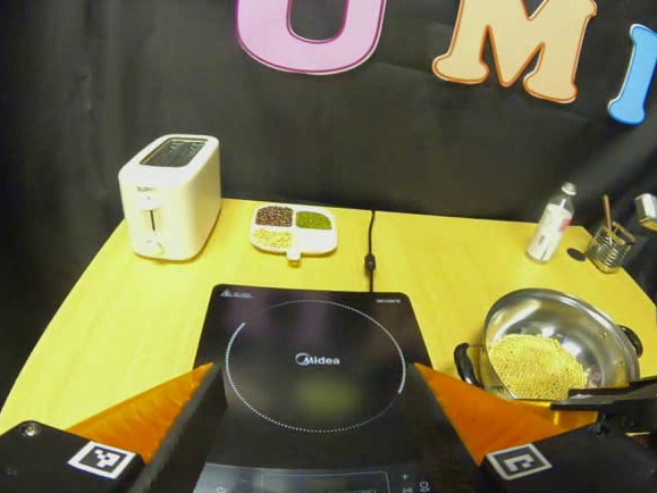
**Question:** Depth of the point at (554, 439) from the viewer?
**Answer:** Approximately 7.5 cm.

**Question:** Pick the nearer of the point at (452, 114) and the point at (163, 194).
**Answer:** The point at (163, 194).

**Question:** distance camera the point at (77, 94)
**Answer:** Approximately 54.6 cm.

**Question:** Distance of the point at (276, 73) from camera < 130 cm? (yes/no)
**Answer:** Yes.

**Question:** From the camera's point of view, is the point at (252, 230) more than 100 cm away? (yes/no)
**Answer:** No.

